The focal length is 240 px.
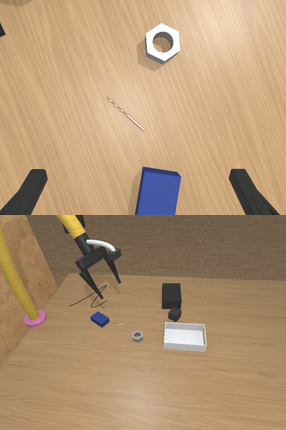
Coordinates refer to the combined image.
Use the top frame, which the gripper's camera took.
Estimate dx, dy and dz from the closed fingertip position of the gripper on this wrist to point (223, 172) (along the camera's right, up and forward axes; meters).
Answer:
(0.104, -0.047, 0.172)

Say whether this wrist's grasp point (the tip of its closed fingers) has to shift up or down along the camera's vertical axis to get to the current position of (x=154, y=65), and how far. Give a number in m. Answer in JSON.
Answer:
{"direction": "up", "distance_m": 0.087}

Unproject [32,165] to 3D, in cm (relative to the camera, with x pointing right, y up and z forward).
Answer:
(-13.3, -6.9, 28.2)

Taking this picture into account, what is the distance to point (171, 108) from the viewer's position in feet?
0.96

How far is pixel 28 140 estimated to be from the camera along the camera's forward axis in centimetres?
28.2

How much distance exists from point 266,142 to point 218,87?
0.09 metres

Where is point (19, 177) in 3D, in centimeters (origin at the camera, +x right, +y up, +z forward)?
(-14.7, -8.3, 28.0)

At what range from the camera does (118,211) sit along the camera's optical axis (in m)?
0.29

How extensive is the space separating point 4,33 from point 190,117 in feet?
0.80

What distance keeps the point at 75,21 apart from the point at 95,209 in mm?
230

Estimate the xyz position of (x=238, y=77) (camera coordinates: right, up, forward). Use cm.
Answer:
(12.1, 3.8, 30.0)

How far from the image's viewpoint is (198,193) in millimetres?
295

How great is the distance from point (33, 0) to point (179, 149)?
25.4 cm

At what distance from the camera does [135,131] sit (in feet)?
0.95

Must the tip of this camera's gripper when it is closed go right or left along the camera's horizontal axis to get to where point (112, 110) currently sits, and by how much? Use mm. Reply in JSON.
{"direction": "left", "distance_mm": 34}

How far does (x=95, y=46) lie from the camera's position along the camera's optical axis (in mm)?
289

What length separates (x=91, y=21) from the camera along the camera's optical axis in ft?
0.95

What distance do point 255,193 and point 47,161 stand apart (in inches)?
9.52

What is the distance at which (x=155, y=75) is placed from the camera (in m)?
0.29

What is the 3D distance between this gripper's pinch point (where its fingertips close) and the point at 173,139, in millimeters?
173

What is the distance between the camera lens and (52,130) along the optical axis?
284 mm

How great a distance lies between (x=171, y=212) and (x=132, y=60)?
0.606 ft
